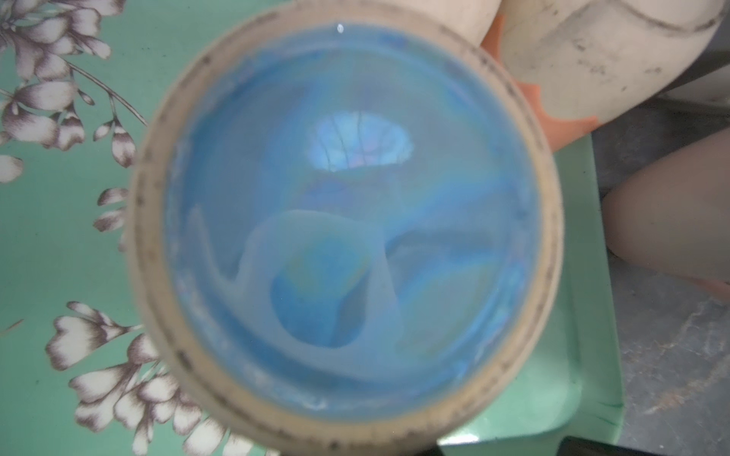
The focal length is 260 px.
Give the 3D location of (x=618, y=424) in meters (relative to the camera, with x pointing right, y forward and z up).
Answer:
(0.150, 0.149, -0.106)

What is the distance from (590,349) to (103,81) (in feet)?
1.129

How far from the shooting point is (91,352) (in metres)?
0.137

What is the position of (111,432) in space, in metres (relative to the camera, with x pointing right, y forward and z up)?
(-0.132, 0.134, -0.099)

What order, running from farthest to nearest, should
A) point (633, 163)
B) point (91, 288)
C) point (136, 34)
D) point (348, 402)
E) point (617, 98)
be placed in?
1. point (633, 163)
2. point (136, 34)
3. point (91, 288)
4. point (617, 98)
5. point (348, 402)

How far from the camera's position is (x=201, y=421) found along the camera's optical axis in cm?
13.9

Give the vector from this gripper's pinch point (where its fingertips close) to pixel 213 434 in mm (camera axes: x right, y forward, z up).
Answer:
(-81, 44, -54)

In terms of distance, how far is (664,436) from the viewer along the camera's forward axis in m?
0.173

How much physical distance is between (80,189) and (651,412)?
38.7cm

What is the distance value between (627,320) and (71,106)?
0.384m

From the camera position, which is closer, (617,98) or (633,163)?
(617,98)

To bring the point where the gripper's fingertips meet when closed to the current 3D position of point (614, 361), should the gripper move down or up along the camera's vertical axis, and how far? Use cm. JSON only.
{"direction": "down", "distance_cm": 2.4}

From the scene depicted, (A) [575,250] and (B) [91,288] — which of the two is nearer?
(B) [91,288]

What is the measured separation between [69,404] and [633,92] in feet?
0.969

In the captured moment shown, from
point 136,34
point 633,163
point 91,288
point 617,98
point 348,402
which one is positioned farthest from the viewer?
point 633,163

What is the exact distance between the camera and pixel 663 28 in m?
0.087

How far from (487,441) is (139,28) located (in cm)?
32.5

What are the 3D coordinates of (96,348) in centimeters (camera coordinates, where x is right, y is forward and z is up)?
(-14.4, 13.7, -6.0)

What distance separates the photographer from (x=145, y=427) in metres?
0.136

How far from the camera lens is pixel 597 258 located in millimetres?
165

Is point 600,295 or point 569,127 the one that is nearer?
point 569,127

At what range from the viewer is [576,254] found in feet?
0.572

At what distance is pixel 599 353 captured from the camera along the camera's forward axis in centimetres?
16.1

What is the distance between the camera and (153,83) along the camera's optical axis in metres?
0.158

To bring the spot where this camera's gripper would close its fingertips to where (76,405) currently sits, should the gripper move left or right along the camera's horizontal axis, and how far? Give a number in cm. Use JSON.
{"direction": "left", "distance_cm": 15.0}

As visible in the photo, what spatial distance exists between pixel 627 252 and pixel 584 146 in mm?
73

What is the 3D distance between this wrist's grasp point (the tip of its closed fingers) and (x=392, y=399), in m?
0.040
